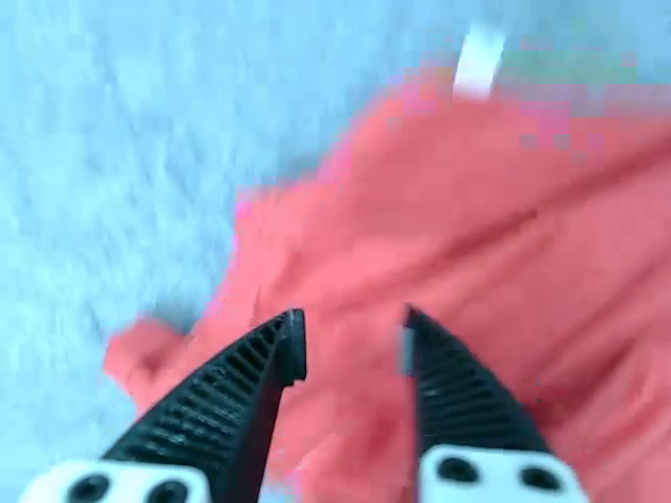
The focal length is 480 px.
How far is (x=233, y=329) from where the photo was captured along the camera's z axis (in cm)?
18.8

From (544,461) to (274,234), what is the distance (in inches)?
4.84

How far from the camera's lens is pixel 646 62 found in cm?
18.1

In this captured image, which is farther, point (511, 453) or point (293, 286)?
point (293, 286)

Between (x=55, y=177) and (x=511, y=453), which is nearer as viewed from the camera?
(x=511, y=453)

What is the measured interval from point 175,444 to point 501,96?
6.38 inches

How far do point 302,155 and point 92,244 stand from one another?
0.289 feet

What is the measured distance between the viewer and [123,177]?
181 mm

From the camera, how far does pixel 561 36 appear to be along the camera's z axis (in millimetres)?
178

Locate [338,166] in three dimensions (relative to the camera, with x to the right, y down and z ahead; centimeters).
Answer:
(0.6, -3.0, 17.9)

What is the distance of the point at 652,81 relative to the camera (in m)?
0.18

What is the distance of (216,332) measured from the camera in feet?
0.63

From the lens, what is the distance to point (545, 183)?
0.18 metres

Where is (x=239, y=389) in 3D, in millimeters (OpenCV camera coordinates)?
(-17, 29, 98)

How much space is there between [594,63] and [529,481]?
0.544 ft

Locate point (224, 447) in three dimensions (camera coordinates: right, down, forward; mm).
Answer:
(-17, 35, 83)

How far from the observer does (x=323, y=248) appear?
17.7 centimetres

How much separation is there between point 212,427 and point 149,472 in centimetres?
1.5

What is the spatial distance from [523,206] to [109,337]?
0.553ft

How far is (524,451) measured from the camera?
7.9 centimetres
